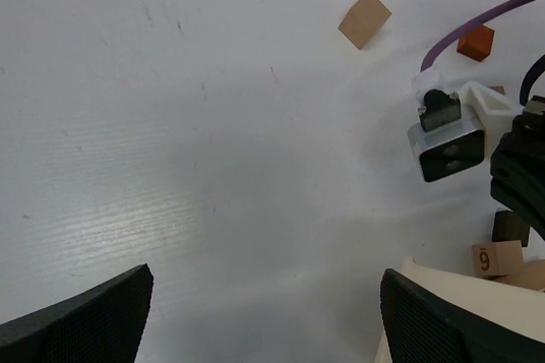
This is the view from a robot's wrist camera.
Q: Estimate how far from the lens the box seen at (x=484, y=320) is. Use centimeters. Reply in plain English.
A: The camera sees the box seen at (x=484, y=320) at a depth of 9.3 cm.
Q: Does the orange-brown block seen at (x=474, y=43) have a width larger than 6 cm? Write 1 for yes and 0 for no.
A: 0
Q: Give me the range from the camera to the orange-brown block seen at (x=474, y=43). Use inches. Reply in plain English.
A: From the lens, the orange-brown block seen at (x=474, y=43) is about 15.4 in away.
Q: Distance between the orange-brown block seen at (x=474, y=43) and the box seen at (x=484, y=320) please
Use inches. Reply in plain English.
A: The 3D distance between the orange-brown block seen at (x=474, y=43) and the box seen at (x=484, y=320) comes to 15.4 in.
